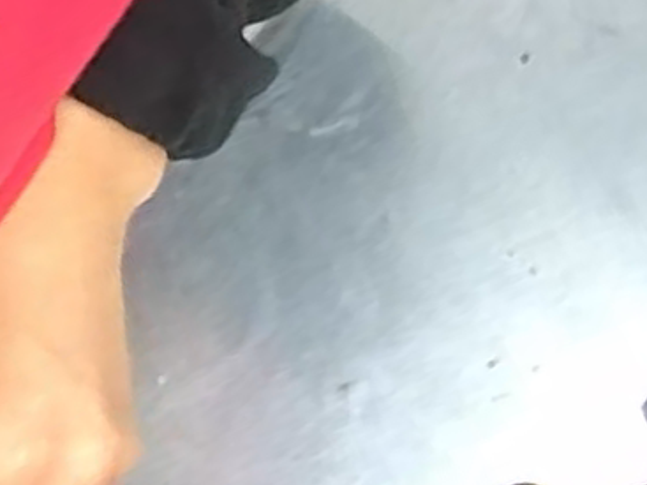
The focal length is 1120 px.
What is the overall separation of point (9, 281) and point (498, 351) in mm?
206

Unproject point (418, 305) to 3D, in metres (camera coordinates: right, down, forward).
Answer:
(0.038, 0.025, 0.449)

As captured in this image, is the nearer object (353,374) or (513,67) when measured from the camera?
(353,374)

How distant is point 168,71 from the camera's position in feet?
1.085

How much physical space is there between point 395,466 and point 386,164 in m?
0.126

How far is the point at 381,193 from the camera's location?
470 mm

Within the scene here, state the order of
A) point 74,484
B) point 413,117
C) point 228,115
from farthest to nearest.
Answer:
point 413,117 > point 228,115 > point 74,484

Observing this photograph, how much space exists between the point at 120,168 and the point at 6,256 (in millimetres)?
47

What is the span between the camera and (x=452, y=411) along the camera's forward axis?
0.436 m

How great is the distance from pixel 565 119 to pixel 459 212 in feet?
0.211

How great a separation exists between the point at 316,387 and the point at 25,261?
15.6 centimetres

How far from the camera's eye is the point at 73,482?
0.312 metres

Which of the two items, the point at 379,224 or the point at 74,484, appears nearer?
the point at 74,484

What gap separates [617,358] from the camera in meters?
0.447

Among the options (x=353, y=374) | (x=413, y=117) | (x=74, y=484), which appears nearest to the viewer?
(x=74, y=484)

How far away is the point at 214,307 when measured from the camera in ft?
1.492

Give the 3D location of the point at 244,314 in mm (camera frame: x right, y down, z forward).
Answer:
(-32, 29, 453)

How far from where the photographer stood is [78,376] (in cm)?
31.8

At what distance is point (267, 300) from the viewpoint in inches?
17.97

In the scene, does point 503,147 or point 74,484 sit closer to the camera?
point 74,484

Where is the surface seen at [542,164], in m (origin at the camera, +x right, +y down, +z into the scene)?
(0.091, -0.033, 0.472)

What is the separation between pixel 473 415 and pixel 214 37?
0.187m

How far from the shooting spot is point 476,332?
0.446m
